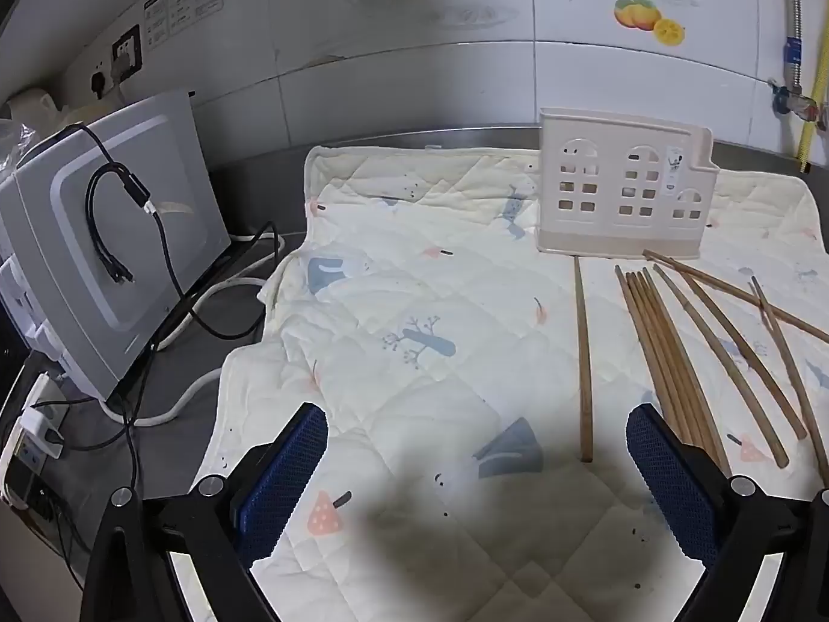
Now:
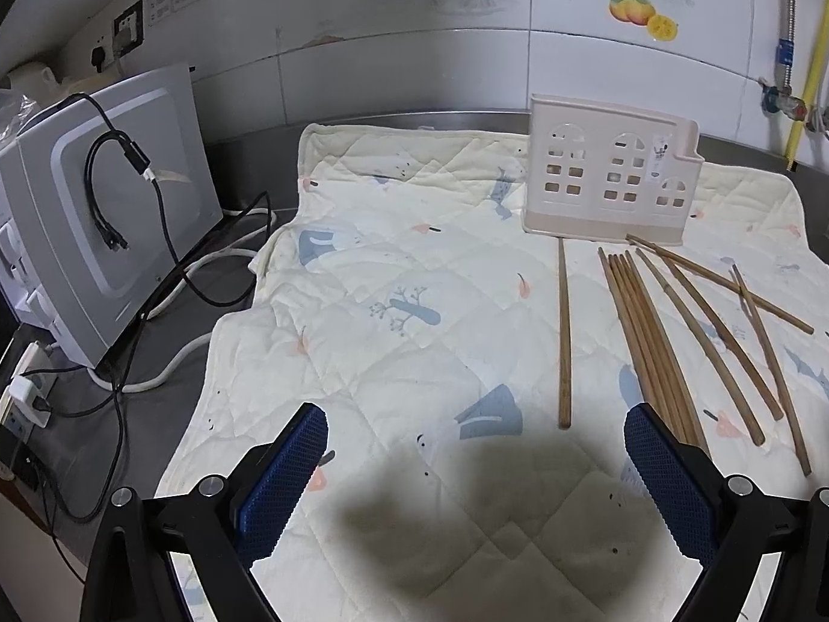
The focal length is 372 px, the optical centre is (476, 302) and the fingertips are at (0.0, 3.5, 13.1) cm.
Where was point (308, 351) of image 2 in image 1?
[320, 388]
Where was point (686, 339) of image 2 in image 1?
[708, 360]
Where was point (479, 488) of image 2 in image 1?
[499, 526]
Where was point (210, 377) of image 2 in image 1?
[221, 415]
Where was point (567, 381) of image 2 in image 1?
[588, 413]
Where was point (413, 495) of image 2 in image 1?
[432, 536]
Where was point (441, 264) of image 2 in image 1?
[453, 291]
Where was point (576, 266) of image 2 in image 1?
[593, 287]
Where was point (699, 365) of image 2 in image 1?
[722, 387]
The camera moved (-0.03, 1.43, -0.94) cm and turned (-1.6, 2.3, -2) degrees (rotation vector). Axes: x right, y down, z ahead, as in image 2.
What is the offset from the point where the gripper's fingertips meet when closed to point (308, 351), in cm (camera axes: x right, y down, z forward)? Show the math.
In image 1: (320, 388)
Lens distortion: too large to triangulate
Depth ≈ 25.4 cm
Right of the camera ≈ -12.5 cm
Down from the camera ≈ 3.7 cm
Offset = (right, down, depth) - fingertips = (-12.5, 3.7, 25.4) - (0.0, 3.5, 13.1) = (-12.5, 0.2, 12.3) cm
Between the fingers? no
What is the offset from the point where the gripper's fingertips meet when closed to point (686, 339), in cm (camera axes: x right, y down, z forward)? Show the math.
In image 1: (708, 360)
Lens distortion: too large to triangulate
Depth ≈ 26.9 cm
Right of the camera ≈ 17.3 cm
Down from the camera ≈ 3.1 cm
Offset = (right, down, depth) - fingertips = (17.3, 3.1, 26.9) - (0.0, 3.5, 13.1) = (17.3, -0.4, 13.8) cm
Between the fingers? no
